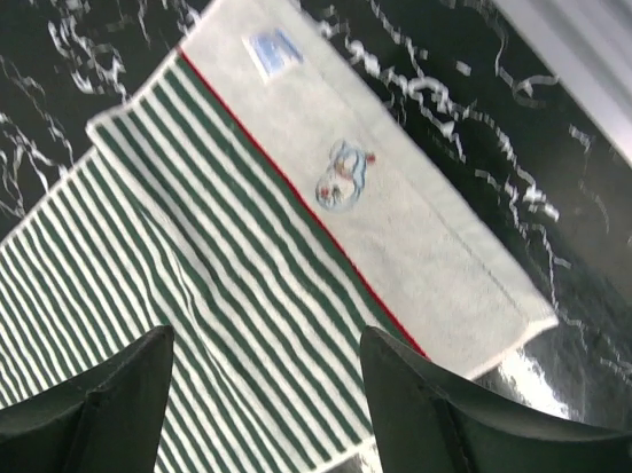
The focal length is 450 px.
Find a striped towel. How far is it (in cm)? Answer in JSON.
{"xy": [249, 206], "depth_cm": 36.6}
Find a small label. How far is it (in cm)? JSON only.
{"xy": [272, 50], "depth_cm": 34.0}
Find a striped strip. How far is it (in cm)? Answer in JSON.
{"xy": [176, 228], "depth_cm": 39.4}
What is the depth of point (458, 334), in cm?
31.9
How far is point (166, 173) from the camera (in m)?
0.39
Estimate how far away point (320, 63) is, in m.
0.33
